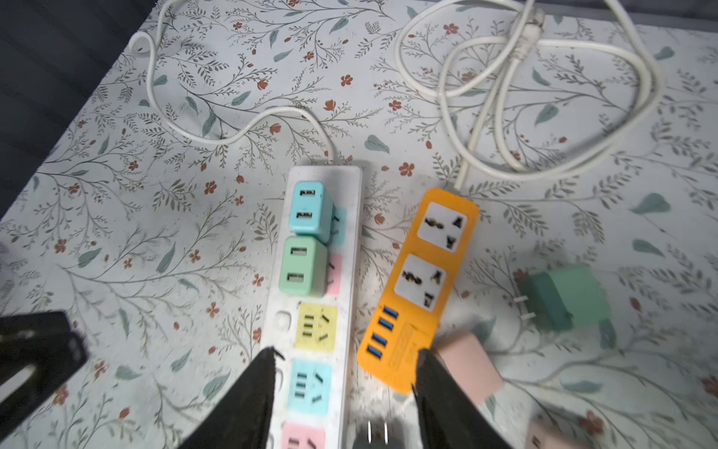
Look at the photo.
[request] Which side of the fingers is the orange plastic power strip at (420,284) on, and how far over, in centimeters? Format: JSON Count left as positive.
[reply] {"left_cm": -5.9}
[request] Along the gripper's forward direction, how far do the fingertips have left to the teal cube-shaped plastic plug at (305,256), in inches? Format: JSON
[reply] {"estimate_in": 3.7}
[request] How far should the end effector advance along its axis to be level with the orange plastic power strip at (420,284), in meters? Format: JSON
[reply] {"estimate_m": 0.105}
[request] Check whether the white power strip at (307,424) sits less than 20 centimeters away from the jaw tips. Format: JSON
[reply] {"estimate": true}
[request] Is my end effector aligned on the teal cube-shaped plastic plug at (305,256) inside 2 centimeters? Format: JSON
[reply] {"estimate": false}
